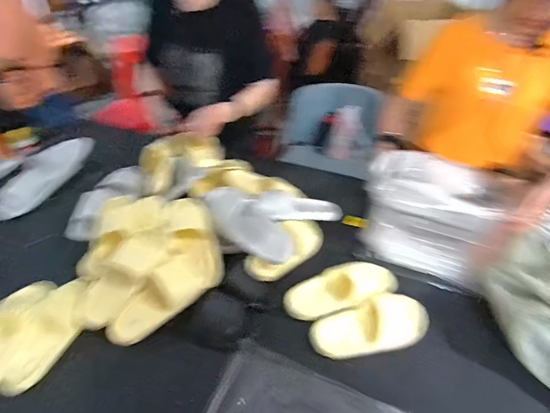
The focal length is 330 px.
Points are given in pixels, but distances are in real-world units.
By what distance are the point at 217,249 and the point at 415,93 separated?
748 mm

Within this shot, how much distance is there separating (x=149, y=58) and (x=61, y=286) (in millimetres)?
724

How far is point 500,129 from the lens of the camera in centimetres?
87.6

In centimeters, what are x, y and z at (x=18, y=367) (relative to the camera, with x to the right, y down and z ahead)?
(-53.9, 33.8, 69.8)

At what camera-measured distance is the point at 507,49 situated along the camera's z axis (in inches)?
32.31

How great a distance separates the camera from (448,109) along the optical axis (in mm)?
932

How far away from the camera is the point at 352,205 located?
1144 millimetres

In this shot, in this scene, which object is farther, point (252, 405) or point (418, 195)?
point (418, 195)

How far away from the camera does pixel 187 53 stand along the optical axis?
43.40 inches

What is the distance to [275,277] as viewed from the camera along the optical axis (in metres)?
0.801

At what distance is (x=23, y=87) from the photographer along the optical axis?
150.2 centimetres

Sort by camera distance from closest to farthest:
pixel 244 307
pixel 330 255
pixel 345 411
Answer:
pixel 345 411, pixel 244 307, pixel 330 255

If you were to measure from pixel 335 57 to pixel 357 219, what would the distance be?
5.602ft

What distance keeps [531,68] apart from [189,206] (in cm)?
92.8

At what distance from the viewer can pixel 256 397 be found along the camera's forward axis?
66.9cm

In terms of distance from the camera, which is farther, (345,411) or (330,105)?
(330,105)

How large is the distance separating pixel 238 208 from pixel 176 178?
0.281 metres

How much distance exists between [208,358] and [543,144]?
0.967m

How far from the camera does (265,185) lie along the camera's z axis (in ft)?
3.257

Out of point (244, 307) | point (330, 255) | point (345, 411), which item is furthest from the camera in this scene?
point (330, 255)

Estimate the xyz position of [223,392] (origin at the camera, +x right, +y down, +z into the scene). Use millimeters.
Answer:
(-105, 378, 674)

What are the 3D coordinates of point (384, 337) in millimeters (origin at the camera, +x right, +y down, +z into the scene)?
(239, 285, 717)

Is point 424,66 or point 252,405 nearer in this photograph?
point 252,405
